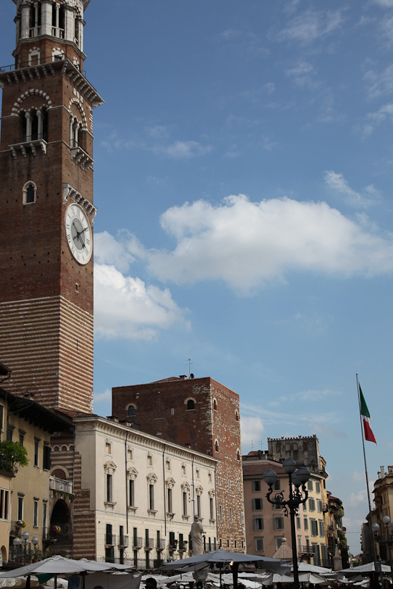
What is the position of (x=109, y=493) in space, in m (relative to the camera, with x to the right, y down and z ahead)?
(-4.81, 11.02, 43.14)

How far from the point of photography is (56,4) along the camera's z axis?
54.0m

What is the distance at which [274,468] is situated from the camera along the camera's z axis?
7212 centimetres

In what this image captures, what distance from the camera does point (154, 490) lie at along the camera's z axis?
1946 inches

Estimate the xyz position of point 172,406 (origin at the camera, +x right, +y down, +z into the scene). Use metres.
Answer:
(-1.93, 9.17, 63.59)

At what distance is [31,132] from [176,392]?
24437 millimetres

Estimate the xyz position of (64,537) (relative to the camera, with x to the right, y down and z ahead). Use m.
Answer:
(-6.88, 12.71, 40.61)

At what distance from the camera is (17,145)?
1966 inches

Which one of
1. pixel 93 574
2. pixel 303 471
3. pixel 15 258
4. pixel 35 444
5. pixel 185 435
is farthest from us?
pixel 185 435

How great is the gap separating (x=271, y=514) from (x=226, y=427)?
11.0m

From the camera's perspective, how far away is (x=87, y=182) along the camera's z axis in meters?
52.8

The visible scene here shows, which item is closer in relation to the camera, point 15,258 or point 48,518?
point 48,518

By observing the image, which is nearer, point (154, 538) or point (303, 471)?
point (303, 471)

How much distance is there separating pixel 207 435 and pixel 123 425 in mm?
17170

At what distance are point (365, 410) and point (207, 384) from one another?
2606 cm

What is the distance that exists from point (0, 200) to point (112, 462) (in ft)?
59.6

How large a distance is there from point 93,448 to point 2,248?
14338mm

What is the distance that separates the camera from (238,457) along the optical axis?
2671 inches

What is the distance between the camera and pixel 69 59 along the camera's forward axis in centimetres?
5201

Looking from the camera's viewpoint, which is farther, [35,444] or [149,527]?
[149,527]

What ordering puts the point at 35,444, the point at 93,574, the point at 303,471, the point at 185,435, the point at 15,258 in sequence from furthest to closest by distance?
1. the point at 185,435
2. the point at 15,258
3. the point at 35,444
4. the point at 93,574
5. the point at 303,471

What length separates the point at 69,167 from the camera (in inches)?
1973

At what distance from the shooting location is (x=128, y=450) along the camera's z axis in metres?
46.3
